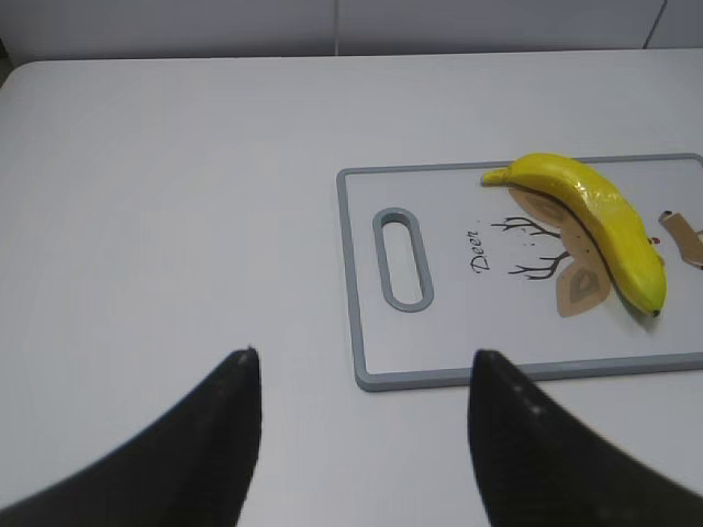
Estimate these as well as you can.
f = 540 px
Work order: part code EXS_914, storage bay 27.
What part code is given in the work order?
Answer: The part code is EXS_914.
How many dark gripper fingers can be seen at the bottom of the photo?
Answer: Two
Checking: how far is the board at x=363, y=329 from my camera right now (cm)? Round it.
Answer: 40cm
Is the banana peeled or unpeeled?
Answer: Unpeeled
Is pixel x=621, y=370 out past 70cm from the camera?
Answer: no
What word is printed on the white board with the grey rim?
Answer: Deer
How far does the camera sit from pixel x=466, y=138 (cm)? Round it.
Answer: 56cm
